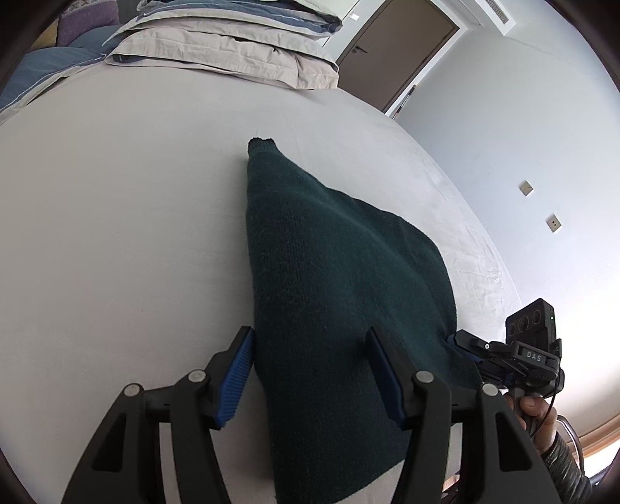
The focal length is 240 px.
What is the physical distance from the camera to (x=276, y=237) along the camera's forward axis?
14.2cm

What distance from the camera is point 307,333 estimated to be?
115 millimetres

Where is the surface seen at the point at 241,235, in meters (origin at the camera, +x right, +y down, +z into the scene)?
(-0.059, -0.028, 0.199)

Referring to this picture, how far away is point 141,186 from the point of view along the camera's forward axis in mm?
169

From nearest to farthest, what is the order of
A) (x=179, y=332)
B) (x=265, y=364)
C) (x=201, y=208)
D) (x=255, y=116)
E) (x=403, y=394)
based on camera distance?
(x=403, y=394) < (x=265, y=364) < (x=179, y=332) < (x=201, y=208) < (x=255, y=116)

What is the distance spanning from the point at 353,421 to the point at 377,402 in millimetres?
19

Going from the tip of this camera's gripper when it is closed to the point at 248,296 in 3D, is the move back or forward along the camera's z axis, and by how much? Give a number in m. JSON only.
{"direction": "forward", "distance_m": 0.040}

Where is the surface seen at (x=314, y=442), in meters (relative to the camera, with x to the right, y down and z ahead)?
(0.002, 0.081, 0.088)

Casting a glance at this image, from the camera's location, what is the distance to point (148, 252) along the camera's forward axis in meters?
0.145

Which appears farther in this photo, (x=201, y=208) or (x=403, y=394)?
(x=201, y=208)

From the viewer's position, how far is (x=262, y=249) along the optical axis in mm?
141

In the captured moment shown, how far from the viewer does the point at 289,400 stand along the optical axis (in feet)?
0.323

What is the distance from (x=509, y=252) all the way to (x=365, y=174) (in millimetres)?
1502

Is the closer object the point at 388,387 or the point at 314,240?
the point at 388,387

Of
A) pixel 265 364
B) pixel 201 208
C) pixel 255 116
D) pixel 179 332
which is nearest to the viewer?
pixel 265 364

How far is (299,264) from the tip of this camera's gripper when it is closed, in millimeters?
37

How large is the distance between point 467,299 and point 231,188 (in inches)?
16.43

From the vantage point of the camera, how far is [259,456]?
0.106 meters

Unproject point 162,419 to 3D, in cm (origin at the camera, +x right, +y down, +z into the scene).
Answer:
(-5.2, 5.4, 6.0)

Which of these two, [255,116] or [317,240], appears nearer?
[317,240]

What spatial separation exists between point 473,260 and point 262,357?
0.584 metres

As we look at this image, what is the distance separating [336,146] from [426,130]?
2.342 meters

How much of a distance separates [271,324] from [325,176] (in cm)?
27.1

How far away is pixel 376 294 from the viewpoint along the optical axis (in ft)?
0.556

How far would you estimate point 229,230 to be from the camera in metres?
0.196

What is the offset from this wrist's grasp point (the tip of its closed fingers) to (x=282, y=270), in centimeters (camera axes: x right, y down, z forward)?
(-1.5, -3.3, 0.0)

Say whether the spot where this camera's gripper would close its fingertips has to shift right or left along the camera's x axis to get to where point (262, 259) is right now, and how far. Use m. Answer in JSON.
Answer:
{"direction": "left", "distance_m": 0.028}
